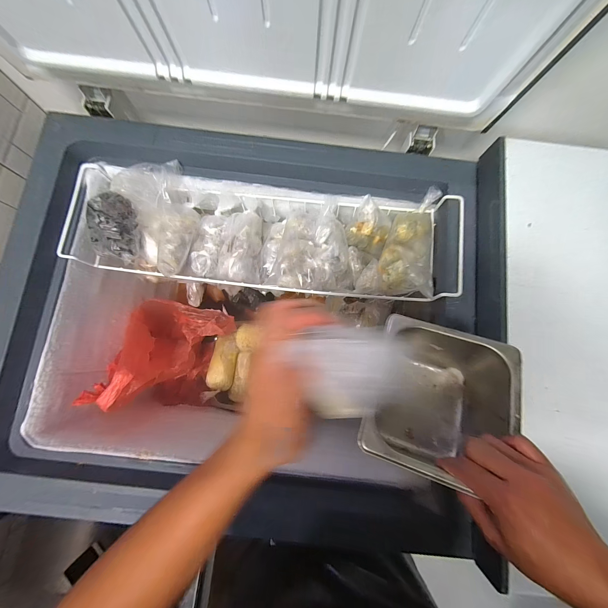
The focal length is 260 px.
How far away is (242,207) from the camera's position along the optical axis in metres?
0.586

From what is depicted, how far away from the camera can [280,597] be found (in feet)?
1.180

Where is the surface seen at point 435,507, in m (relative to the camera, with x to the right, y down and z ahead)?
(0.208, 0.321, 0.409)

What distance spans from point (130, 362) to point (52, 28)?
1.651 feet

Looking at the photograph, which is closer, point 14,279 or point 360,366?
point 360,366

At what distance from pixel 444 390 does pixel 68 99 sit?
99.9 centimetres

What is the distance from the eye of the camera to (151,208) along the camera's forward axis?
0.543 m

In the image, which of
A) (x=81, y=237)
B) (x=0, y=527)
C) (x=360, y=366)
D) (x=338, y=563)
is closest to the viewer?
(x=360, y=366)

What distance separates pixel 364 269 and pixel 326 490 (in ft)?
1.379

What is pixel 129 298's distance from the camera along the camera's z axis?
67.4cm

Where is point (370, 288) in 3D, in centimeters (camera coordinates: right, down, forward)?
(13.8, -3.3, 53.8)

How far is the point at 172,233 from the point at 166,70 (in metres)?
0.259

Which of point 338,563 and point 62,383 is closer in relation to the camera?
point 338,563

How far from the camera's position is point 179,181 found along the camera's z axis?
20.52 inches

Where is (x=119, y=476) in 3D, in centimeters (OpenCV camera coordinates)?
(-29.6, 27.6, 41.4)

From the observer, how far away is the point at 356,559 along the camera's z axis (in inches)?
16.30

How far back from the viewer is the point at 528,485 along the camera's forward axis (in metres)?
0.216

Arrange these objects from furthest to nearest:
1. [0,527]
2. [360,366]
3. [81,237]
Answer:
1. [0,527]
2. [81,237]
3. [360,366]

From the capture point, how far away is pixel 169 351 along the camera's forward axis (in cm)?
72.0

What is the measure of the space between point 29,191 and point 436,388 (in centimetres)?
76.6

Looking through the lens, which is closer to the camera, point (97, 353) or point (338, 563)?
point (338, 563)

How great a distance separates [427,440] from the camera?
1.191 feet

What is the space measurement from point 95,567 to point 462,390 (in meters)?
0.453
